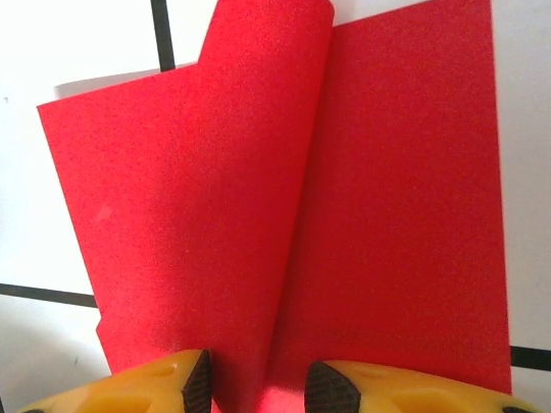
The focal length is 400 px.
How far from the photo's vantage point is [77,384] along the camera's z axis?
11.2 cm

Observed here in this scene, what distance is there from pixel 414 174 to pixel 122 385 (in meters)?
0.062

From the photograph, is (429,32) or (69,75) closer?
(429,32)

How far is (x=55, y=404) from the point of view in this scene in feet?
0.212

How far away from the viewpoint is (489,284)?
0.205ft

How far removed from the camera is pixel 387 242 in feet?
0.222

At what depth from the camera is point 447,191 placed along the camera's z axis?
62 millimetres

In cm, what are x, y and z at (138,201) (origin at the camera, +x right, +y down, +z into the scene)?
(-2.9, -0.1, 8.4)

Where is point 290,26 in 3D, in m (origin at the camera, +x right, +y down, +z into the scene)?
(0.002, -0.028, 0.062)

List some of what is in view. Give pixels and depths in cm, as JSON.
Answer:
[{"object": "paper", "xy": [191, 205], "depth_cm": 7.8}]

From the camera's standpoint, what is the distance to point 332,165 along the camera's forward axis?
6.8 centimetres

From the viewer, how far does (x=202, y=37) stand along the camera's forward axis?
7.1cm

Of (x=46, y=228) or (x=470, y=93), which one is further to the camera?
(x=46, y=228)

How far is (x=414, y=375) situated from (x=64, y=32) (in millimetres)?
97

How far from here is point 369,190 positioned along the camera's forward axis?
6.6 cm

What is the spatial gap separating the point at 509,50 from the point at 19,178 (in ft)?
0.351

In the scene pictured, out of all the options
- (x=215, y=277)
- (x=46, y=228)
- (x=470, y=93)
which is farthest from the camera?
(x=46, y=228)

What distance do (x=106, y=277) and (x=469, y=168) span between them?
0.080 m
